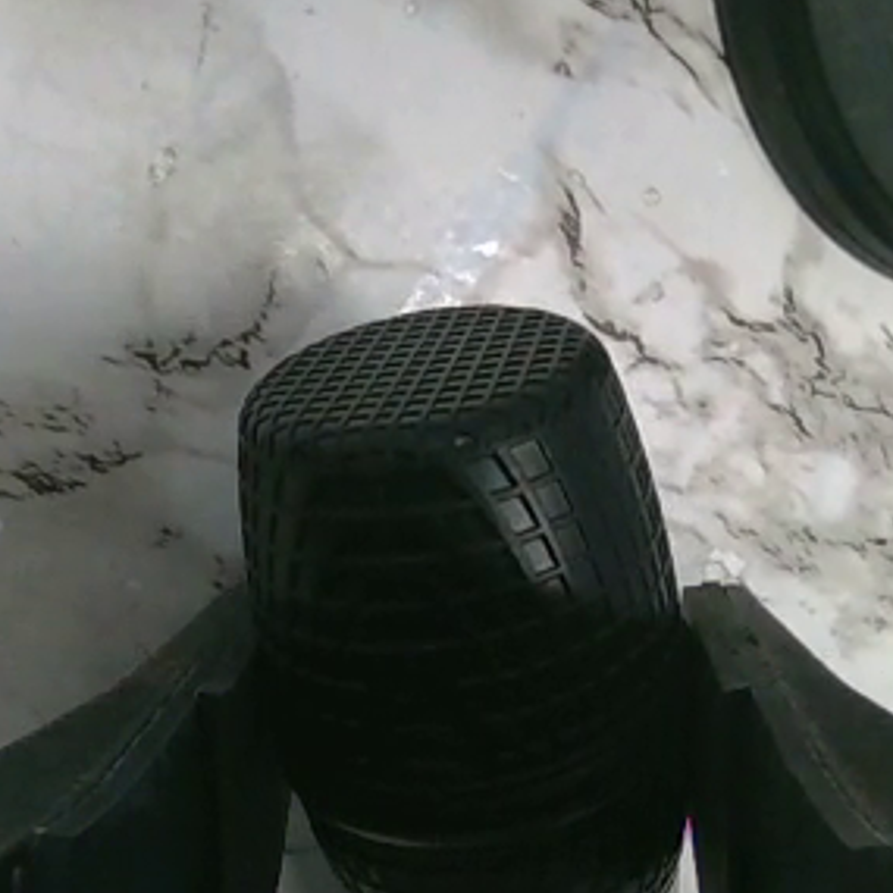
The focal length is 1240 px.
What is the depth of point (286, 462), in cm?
11.1
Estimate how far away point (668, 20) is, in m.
0.163
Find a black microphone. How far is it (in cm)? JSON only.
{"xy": [477, 662], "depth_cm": 11.2}
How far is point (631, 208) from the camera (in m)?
0.166
